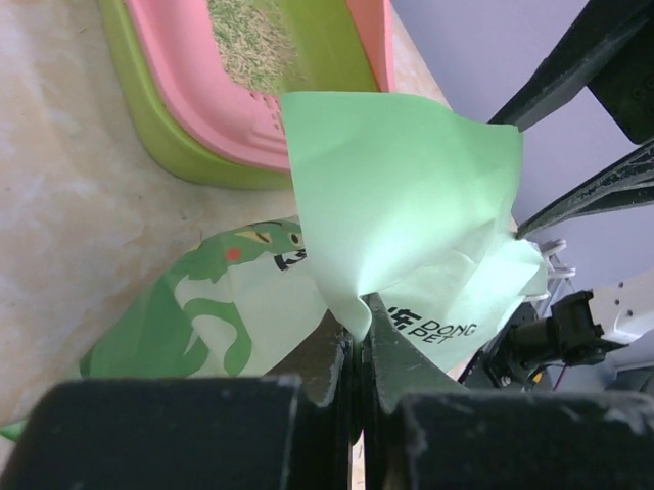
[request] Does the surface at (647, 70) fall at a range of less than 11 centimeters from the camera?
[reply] no
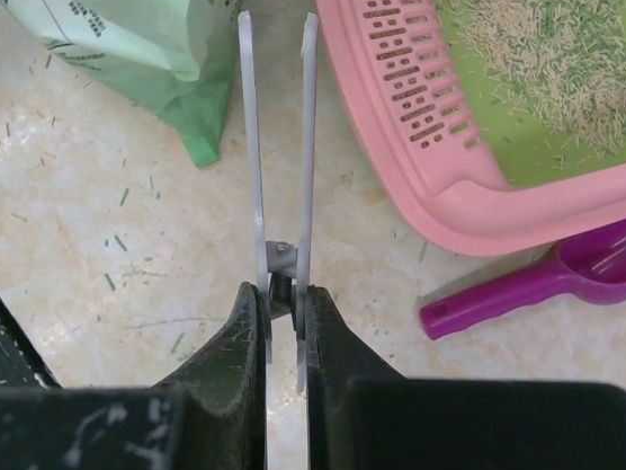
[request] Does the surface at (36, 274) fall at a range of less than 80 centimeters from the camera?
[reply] yes
